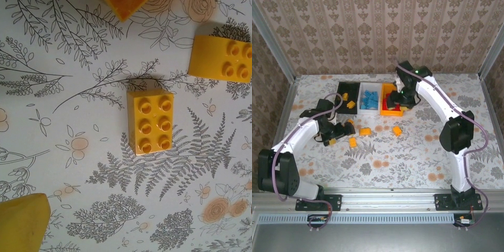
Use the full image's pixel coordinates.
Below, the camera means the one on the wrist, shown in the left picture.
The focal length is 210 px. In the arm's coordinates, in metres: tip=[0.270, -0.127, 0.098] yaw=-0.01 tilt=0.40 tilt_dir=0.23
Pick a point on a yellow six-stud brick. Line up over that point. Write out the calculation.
Yellow six-stud brick: pixel (150, 121)
Where the gripper would land: (109, 135)
Gap right in the image: about 0.028 m
Gap up in the image: about 0.013 m
Image right, in the arm's axes = (cos(yaw), sin(yaw)) = (cos(-0.01), sin(-0.01)) = (1.000, -0.010)
Image up, in the arm's axes = (-sin(yaw), cos(yaw)) = (0.010, 1.000)
Move = gap right * image right + gap up * image up = 0.028 * (1.000, -0.010) + 0.013 * (0.010, 1.000) = (0.028, 0.013) m
New position = tip + move = (0.270, -0.127) + (0.028, 0.013) = (0.298, -0.114) m
Distance to move = sqrt(0.028^2 + 0.013^2) = 0.031 m
Lined up already (within 0.02 m)? 0.031 >= 0.02, so no
